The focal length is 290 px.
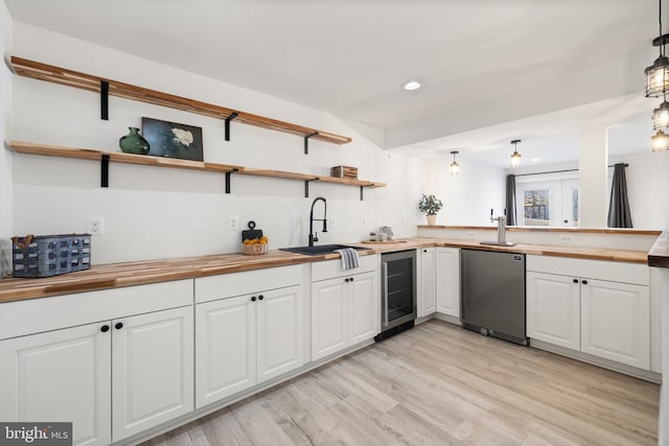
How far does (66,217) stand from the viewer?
177cm

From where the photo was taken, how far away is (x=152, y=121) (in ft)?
6.73

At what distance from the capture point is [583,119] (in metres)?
2.64

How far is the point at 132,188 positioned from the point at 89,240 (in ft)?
1.57

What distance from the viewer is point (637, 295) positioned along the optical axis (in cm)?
213

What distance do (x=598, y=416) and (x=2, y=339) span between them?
3100mm

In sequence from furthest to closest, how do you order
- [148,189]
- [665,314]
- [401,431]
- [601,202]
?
[601,202]
[148,189]
[401,431]
[665,314]

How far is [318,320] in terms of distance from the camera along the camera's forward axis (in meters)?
2.29

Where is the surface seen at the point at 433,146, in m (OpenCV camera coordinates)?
(1.25, -0.97, 3.66)

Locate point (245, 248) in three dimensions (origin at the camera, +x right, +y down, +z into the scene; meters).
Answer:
(-0.71, 0.20, 2.29)

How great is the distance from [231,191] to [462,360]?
243 centimetres

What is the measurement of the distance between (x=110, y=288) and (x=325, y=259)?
1364 mm

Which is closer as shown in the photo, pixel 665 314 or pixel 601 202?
pixel 665 314

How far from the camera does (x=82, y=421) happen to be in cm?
135

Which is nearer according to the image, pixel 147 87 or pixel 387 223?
pixel 147 87

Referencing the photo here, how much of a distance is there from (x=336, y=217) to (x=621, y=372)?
8.90ft

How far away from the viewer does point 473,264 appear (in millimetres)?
3027

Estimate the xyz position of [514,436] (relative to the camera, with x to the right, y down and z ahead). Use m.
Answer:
(1.01, 1.19, 1.61)

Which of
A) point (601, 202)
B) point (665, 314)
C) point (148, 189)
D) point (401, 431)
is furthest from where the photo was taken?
point (601, 202)

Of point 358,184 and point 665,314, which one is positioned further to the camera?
point 358,184

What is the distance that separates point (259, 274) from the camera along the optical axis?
6.37 feet

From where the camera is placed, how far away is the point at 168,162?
1.93 m

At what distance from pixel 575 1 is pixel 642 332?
2.28 metres
